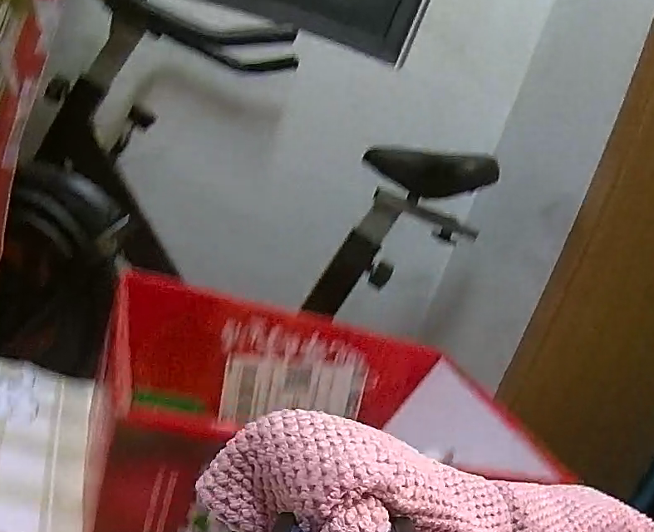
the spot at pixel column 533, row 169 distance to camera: 118.5 cm
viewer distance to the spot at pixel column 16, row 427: 43.1 cm
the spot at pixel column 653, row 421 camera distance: 89.2 cm
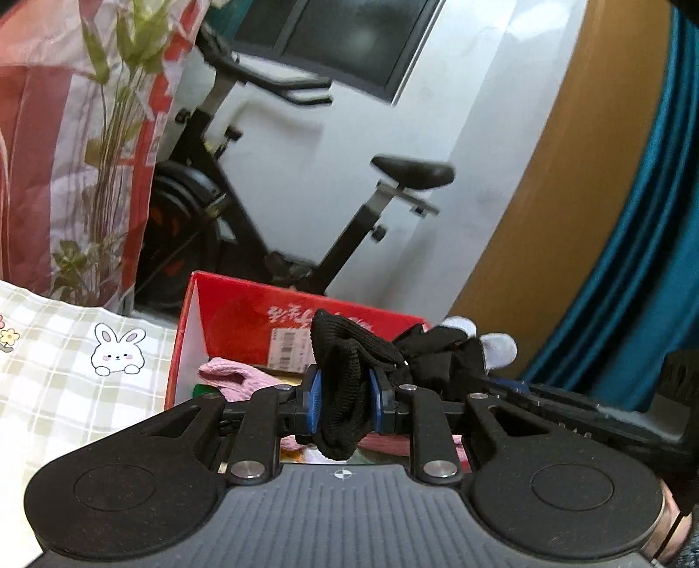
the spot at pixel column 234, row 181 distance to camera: 109.7 cm
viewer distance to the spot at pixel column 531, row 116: 68.0 cm
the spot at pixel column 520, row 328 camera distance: 77.5 cm
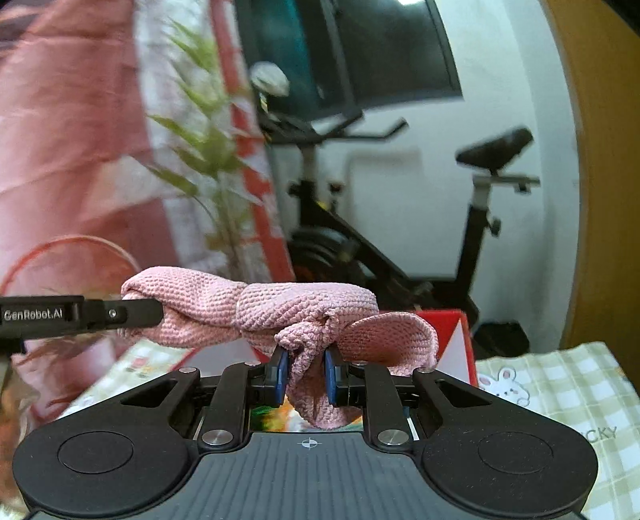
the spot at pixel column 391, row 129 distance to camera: 114.2 cm
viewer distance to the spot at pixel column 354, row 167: 135.8 cm
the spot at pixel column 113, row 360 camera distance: 67.3 cm
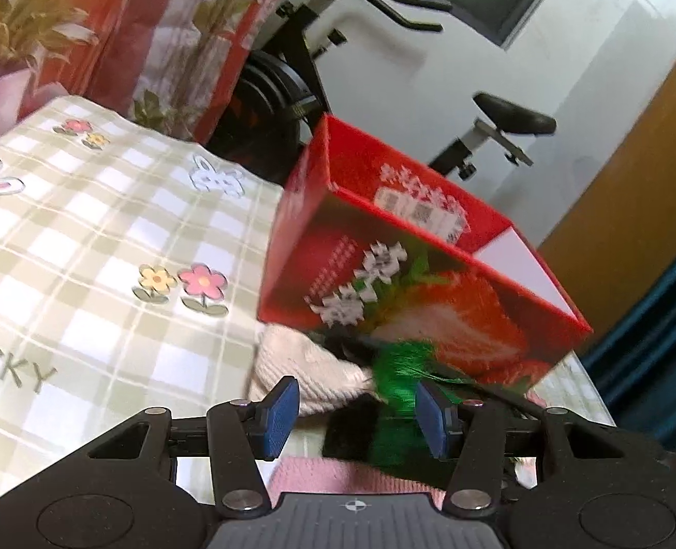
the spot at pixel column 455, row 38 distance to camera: 107.9 cm
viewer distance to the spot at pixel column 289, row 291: 28.8 cm
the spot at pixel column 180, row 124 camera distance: 80.1 cm
